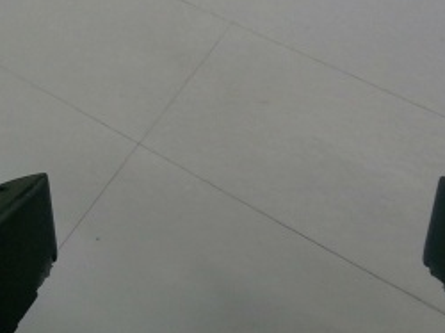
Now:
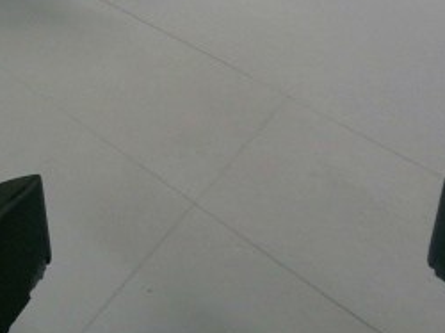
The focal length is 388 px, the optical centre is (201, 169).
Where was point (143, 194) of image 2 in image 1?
[83, 140]
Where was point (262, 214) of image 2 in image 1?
[211, 148]
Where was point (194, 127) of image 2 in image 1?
[134, 63]
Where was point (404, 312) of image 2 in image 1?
[359, 232]
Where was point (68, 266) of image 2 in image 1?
hidden
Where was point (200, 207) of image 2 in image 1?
[145, 147]
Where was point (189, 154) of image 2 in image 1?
[130, 92]
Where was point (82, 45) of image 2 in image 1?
out of view
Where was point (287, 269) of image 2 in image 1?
[240, 202]
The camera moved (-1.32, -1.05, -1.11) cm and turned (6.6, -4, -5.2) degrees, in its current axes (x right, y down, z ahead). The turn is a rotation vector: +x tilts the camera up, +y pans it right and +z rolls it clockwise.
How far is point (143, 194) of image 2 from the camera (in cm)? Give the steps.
Same point in image 1: (83, 140)
Lens distortion: small
With the camera's turn undone = (83, 140) rotated by (-6.6, 4, 5.2) degrees = (113, 176)
Shift in x = 113 - 143 = -30 px
Pixels from centre = 113 - 201 = -88 px
Depth = (focal length × move right - pixels from centre × move ahead) / shift = (388 × (-1.32) - (-88) × (-1.11)) / (-30) = (-512.16 - 97.68) / (-30) = -609.84 / (-30) = 20.3 cm
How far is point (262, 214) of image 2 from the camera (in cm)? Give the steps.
Same point in image 1: (211, 148)
Lens distortion: small
With the camera's turn undone = (211, 148) rotated by (-6.6, 4, 5.2) degrees = (238, 195)
Shift in x = 238 - 262 = -24 px
Pixels from centre = 238 - 201 = 37 px
Depth = (focal length × move right - pixels from centre × move ahead) / shift = (388 × (-1.32) - 37 × (-1.11)) / (-24) = (-512.16 - (-41.07)) / (-24) = -471.09 / (-24) = 19.6 cm
